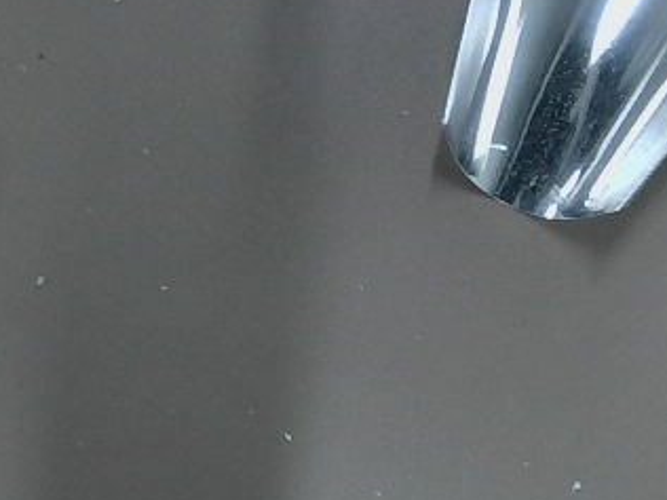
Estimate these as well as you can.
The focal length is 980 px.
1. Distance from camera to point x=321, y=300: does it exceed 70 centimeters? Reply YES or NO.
NO
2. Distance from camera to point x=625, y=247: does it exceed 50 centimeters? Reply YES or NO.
NO
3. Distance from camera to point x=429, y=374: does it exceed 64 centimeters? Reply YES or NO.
NO
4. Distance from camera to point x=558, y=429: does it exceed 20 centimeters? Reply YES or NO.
YES
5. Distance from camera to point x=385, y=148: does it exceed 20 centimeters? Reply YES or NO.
YES
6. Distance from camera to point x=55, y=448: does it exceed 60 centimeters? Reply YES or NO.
NO
